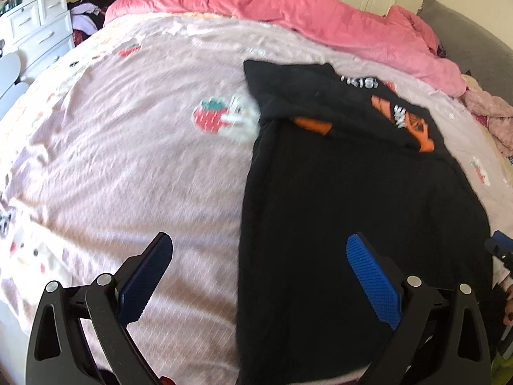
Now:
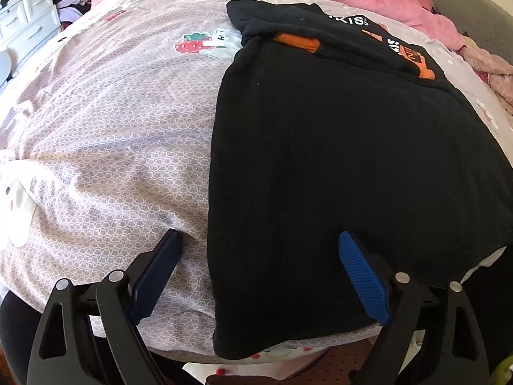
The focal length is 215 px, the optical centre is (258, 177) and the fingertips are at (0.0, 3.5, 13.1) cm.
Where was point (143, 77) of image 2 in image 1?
[166, 161]
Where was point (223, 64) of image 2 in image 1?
[242, 153]
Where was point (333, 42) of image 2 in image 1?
[344, 126]
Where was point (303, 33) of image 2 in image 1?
[317, 118]
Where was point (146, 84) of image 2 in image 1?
[170, 173]
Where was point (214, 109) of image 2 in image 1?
[237, 215]
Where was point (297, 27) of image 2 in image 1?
[312, 111]
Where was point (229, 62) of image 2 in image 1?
[248, 152]
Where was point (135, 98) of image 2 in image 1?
[162, 189]
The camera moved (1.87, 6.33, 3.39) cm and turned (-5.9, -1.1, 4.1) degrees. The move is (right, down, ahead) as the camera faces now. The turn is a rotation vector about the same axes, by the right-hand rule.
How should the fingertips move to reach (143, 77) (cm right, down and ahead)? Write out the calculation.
Same point in image 1: (166, 161)
Lens distortion: too large to triangulate
Depth by eye ≈ 16.5 cm
Right of the camera ≈ -10.8 cm
Down from the camera ≈ -9.4 cm
From the fingertips = (right, down, depth) − fingertips = (-10.8, -9.4, 16.5) − (0.0, 3.5, 13.1) = (-10.8, -12.9, 3.4) cm
Between the fingers? no
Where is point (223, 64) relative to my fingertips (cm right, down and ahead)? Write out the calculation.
Same point in image 1: (242, 153)
Lens distortion: too large to triangulate
Depth by eye ≈ 18.7 cm
Right of the camera ≈ -3.4 cm
Down from the camera ≈ -10.9 cm
From the fingertips = (right, down, depth) − fingertips = (-3.4, -10.9, 18.7) − (0.0, 3.5, 13.1) = (-3.4, -14.4, 5.6) cm
Between the fingers? no
